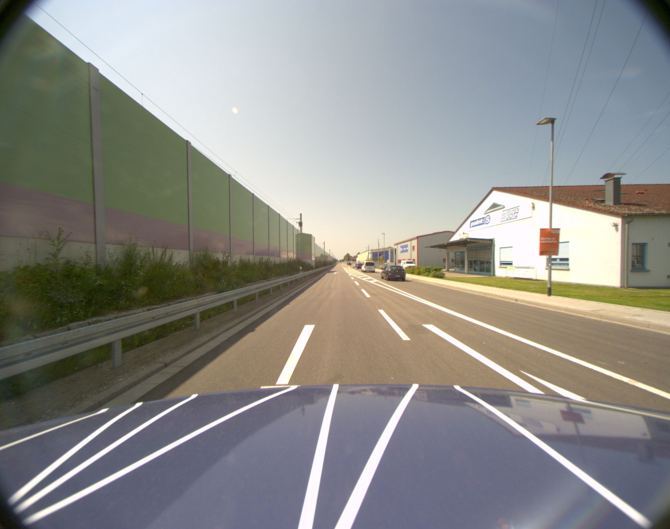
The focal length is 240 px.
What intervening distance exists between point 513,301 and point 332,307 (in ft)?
25.7

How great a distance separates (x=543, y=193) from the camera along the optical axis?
19531 mm

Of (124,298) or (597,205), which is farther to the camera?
(597,205)

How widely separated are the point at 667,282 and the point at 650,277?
2.96ft

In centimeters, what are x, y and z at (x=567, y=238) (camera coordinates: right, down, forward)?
(1542, -191, 1568)

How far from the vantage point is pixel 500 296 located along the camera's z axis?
36.9 ft

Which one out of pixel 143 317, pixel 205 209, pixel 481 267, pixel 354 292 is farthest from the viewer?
pixel 481 267

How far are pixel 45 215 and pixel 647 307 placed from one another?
687 inches

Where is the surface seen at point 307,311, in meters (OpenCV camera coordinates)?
(-1.04, 1.58, 8.44)

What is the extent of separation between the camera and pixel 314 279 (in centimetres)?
2453

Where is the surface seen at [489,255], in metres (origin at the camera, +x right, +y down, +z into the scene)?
(15.45, -1.18, 23.71)

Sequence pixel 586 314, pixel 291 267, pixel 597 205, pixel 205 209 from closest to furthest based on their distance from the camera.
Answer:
pixel 586 314 < pixel 205 209 < pixel 597 205 < pixel 291 267

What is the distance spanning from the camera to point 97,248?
6.11 m

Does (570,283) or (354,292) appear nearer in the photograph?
(354,292)

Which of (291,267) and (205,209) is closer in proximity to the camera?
(205,209)

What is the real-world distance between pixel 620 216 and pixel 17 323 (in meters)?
22.7

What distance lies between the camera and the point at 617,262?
12915 mm

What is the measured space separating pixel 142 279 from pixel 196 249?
13.7 feet

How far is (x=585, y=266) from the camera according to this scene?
1459 cm

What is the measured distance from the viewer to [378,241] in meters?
59.7

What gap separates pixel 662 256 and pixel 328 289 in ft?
60.6

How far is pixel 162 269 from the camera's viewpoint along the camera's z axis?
26.6ft

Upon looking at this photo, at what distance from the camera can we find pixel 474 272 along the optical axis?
26.8 metres
